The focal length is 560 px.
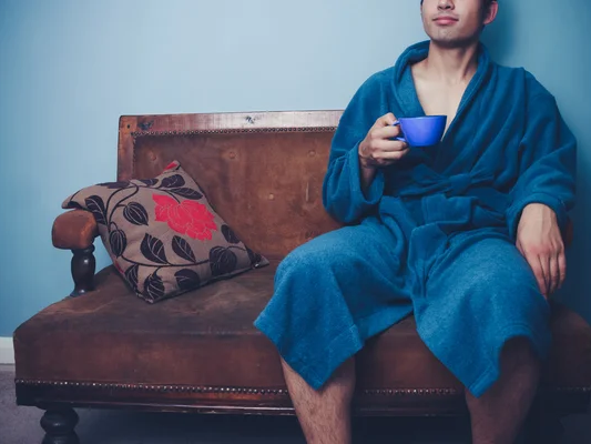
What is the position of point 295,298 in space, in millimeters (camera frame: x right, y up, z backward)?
(0, -155, -1138)

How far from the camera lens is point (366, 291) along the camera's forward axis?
3.96 feet

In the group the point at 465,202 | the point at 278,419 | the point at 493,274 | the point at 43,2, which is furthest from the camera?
the point at 43,2

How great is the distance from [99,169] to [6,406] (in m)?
0.84

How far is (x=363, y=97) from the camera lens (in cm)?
154

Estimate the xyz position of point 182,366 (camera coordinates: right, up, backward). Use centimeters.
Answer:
(-26, -33, -128)

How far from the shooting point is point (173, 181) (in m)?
1.72

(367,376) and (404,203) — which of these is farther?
(404,203)

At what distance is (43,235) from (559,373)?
177 cm

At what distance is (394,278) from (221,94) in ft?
3.30

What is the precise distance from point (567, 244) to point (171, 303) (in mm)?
975

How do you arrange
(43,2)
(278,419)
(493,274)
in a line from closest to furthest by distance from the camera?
(493,274) < (278,419) < (43,2)

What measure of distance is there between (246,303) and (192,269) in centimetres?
21

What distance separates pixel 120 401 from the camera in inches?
52.1

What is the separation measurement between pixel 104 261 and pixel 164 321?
902 mm

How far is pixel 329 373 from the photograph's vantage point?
111 centimetres

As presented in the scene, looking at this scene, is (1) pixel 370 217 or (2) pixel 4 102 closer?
(1) pixel 370 217

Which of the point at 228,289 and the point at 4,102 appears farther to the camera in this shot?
the point at 4,102

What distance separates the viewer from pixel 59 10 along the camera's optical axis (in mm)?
1968

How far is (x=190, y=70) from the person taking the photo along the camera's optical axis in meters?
1.95

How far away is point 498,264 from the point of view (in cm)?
108

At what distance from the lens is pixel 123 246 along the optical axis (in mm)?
1502

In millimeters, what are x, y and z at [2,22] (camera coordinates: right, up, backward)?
(-1034, 704, -1999)
